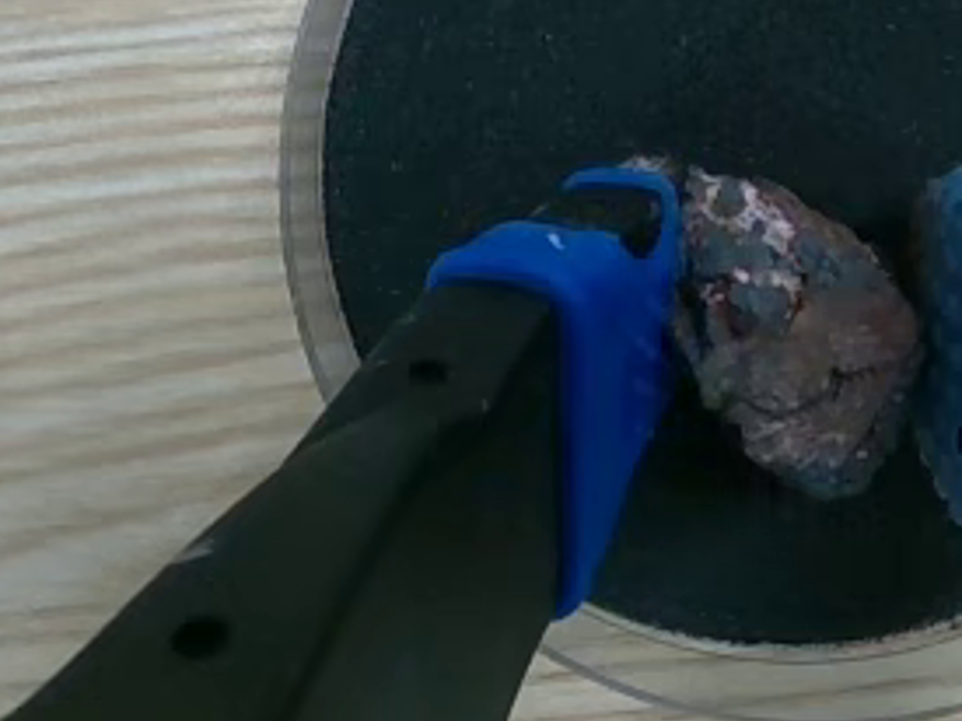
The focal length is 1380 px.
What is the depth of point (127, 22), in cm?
12.1
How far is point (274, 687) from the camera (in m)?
0.076
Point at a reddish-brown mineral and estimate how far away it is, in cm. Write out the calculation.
Position in the image: (792, 341)
Endpoints: (681, 341), (899, 293)
Size in the image = √((899 − 681)² + (341 − 293)²) = 223 px
Real size ≈ 2.4 cm
Distance from the camera = focal length × real size ÷ size in the image = 1380 × 2.4 ÷ 223 = 14.9 cm
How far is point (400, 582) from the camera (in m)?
0.090
